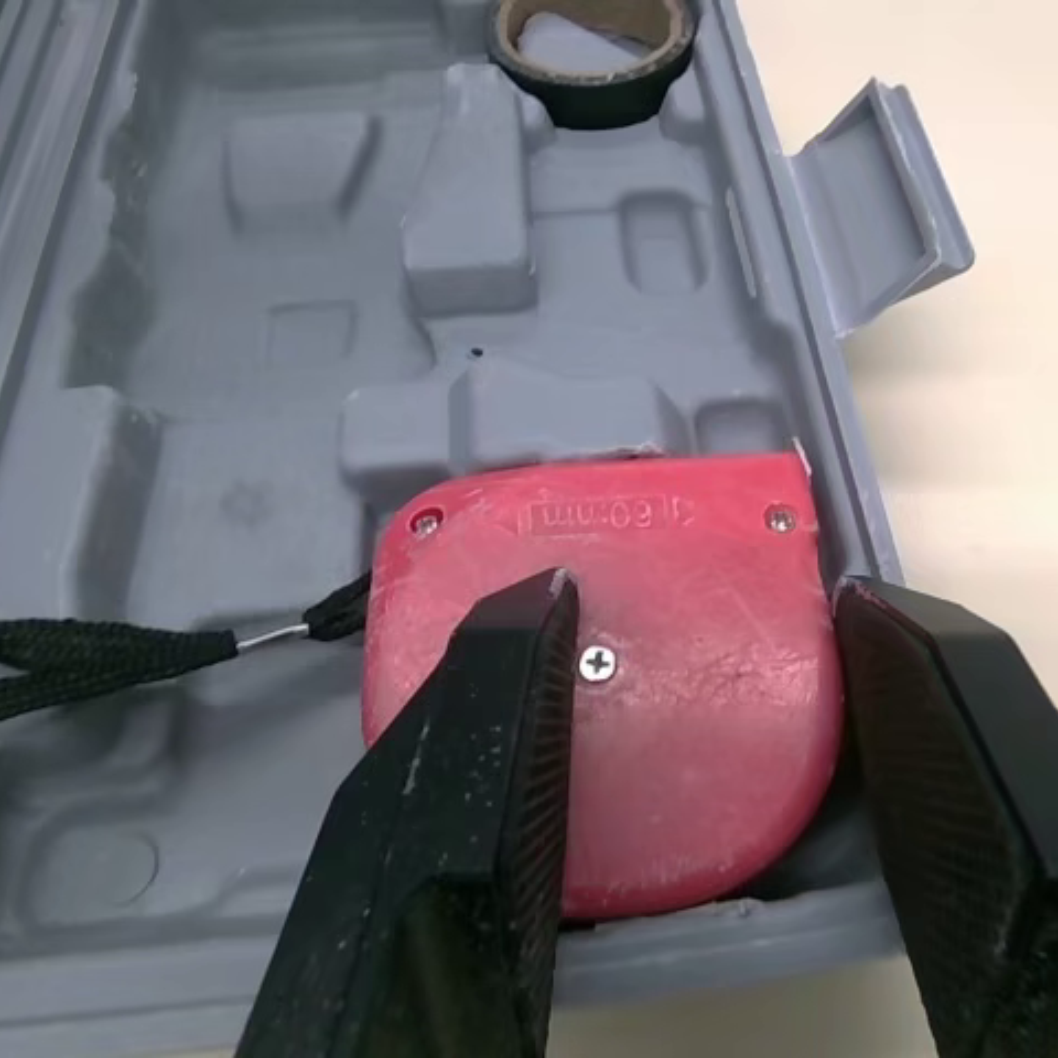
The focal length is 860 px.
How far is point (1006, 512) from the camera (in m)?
0.136
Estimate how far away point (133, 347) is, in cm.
13.8
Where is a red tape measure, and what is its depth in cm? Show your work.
Pixel: (642, 640)
Edge pixels: (591, 460), (610, 916)
Apparent span = √((610 - 591)² + (916 - 460)²) = 456 px
True span ≈ 5.5 cm
Depth = focal length · true span / apparent span = 860 · 5.5 / 456 = 10.4 cm
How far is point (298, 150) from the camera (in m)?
0.159
